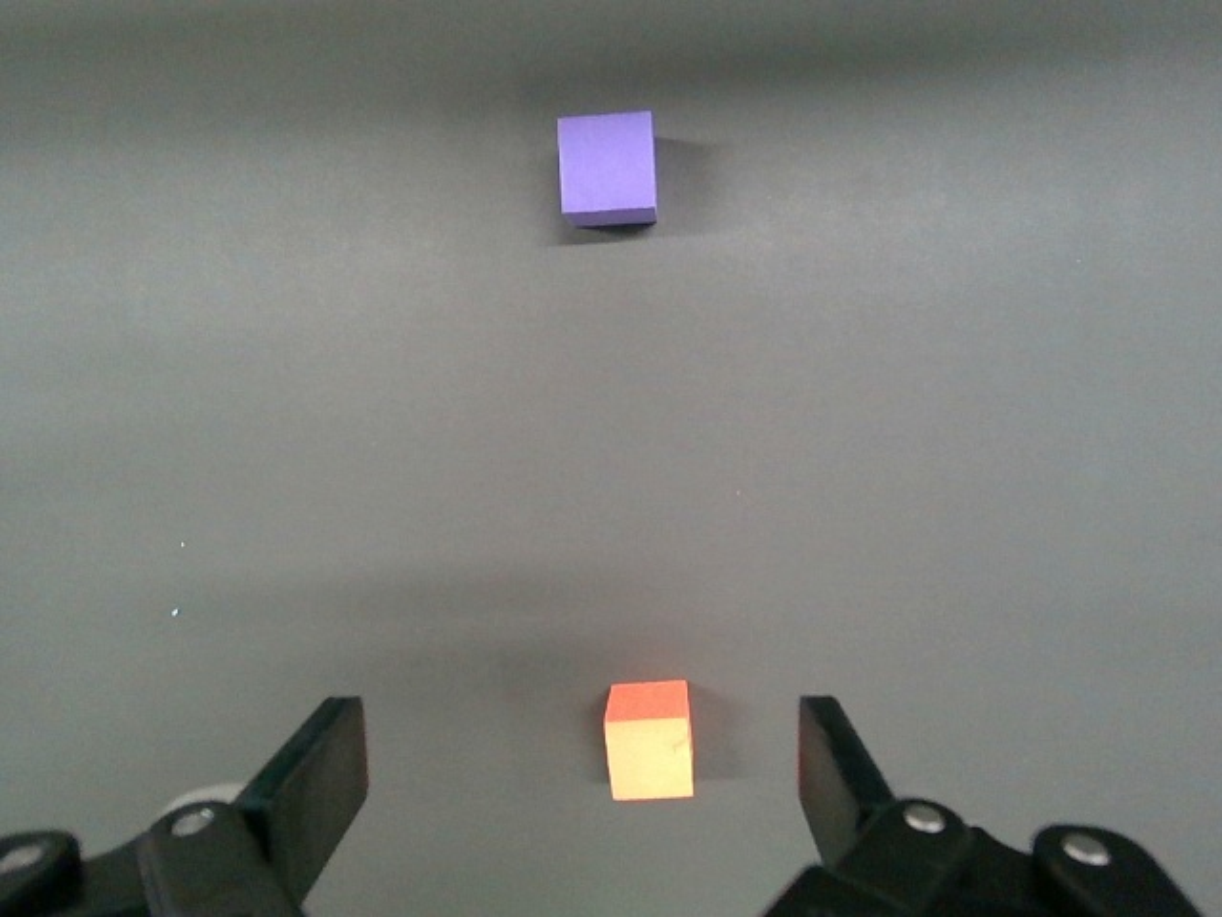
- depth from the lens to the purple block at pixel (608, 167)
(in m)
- 0.479 meters from the camera.
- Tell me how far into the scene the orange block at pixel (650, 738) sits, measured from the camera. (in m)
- I'd say 0.533 meters.
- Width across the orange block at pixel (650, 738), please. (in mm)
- 65 millimeters, roughly.
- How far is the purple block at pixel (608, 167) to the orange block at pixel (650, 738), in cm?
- It's about 39.6 centimeters.
